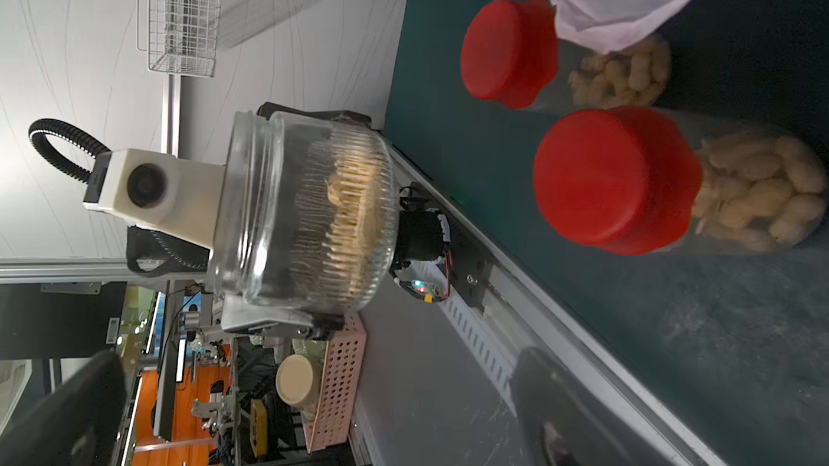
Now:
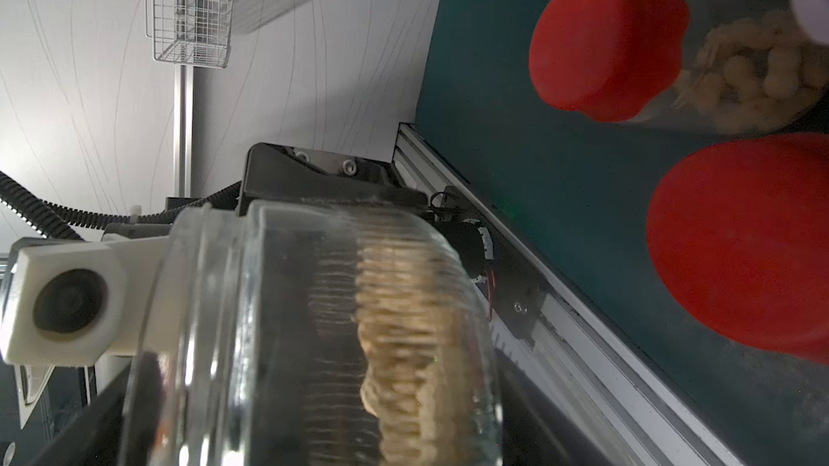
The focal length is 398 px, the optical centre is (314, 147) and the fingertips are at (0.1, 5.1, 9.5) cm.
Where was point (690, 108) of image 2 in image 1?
[586, 101]
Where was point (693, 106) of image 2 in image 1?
[588, 99]
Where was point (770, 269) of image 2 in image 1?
[595, 190]
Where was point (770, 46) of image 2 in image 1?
[632, 53]
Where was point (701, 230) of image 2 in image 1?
[562, 172]
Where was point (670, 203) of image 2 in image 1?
[547, 157]
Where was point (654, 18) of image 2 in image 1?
[539, 30]
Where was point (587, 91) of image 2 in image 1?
[498, 84]
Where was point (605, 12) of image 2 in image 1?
[506, 26]
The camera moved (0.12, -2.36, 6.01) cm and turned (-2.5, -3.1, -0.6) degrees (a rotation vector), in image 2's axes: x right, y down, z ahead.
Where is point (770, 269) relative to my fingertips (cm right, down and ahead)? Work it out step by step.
Match in image 1: (595, 190)
Lens distortion: small
Corrected for the turn = (595, 190) rotated by (2.5, 3.1, 0.6) degrees = (627, 177)
Parallax in x = 627 - 770 = -143 px
Pixels from centre = 627 - 314 = 313 px
Depth = (focal length * move right - pixels from centre * move ahead) / parallax = (398 * 0.12 - 313 * 6.01) / (-143) = (47.76 - 1881.13) / (-143) = -1833.37 / (-143) = 12.8 cm
Right of the camera ≈ 14.7 cm
Down from the camera ≈ 3.7 cm
From the fingertips = (right, down, depth) - fingertips = (14.7, 3.7, 12.8) - (0.1, 5.1, 9.5) = (14.6, -1.4, 3.3) cm
Is that point where the fingertips would close? no
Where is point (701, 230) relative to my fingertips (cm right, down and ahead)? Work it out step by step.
Match in image 1: (562, 172)
Lens distortion: small
Corrected for the turn = (562, 172) rotated by (2.5, 3.1, 0.6) degrees = (592, 158)
Parallax in x = 592 - 701 = -109 px
Pixels from centre = 592 - 314 = 278 px
Depth = (focal length * move right - pixels from centre * move ahead) / parallax = (398 * 0.12 - 278 * 6.01) / (-109) = (47.76 - 1670.78) / (-109) = -1623.02 / (-109) = 14.9 cm
Right of the camera ≈ 14.5 cm
Down from the camera ≈ 2.9 cm
From the fingertips = (right, down, depth) - fingertips = (14.5, 2.9, 14.9) - (0.1, 5.1, 9.5) = (14.4, -2.2, 5.4) cm
Is that point where the fingertips would close? no
